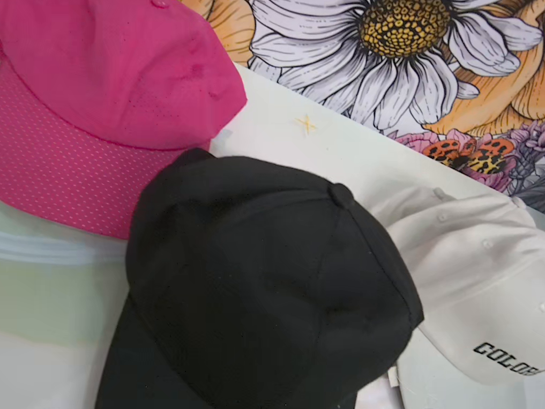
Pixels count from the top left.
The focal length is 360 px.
[INFO] the black cap near (x=244, y=337) camera range: 181 millimetres.
[INFO] dist the cream cap near (x=493, y=285) to pixel (x=356, y=143): 259 millimetres.
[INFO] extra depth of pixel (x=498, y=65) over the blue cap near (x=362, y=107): No blue cap in this image.
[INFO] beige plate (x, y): No beige plate visible.
